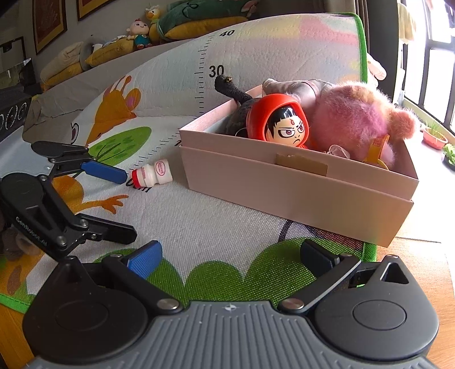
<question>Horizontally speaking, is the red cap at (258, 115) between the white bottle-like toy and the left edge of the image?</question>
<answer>no</answer>
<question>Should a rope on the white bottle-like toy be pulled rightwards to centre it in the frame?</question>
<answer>yes</answer>
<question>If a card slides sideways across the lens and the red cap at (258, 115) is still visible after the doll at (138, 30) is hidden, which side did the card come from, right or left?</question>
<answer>left</answer>
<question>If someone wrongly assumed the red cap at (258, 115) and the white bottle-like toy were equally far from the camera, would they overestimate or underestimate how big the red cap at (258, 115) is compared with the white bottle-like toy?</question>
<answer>overestimate</answer>
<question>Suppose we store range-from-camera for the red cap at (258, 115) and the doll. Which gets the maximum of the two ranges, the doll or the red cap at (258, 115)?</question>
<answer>the doll</answer>
